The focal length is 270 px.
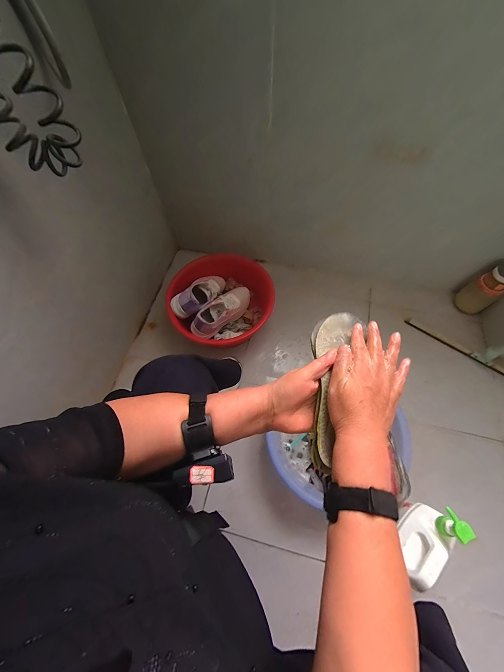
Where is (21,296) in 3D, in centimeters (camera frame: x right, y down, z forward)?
(-46.2, -8.0, 53.4)

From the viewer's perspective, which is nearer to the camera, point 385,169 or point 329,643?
point 329,643

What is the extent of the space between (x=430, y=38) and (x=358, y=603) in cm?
83.0

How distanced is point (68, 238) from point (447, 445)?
44.88 inches

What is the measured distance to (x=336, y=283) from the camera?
1.02 m

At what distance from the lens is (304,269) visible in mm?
1043

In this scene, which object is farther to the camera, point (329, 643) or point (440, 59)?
point (440, 59)

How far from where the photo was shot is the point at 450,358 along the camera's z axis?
2.861 feet

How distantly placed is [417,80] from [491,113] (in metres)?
0.17

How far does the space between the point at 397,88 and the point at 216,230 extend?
662mm

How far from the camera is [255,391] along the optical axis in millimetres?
346

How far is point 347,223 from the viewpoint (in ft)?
2.83

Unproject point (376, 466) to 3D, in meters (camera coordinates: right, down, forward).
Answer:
(0.126, 0.133, 0.271)

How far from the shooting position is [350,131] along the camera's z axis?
64.3 centimetres

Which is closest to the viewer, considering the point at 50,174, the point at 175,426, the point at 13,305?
the point at 175,426

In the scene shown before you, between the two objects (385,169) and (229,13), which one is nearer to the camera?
(229,13)

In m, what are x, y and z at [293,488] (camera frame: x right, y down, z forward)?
(0.100, 0.370, 0.647)

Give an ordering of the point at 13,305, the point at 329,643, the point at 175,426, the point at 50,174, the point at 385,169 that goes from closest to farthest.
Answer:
the point at 329,643
the point at 175,426
the point at 50,174
the point at 13,305
the point at 385,169

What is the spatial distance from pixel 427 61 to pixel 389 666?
0.85 metres

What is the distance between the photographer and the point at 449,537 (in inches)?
19.81

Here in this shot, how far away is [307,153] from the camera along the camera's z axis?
2.318 feet

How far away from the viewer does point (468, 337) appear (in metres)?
0.90

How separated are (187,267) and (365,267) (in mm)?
632
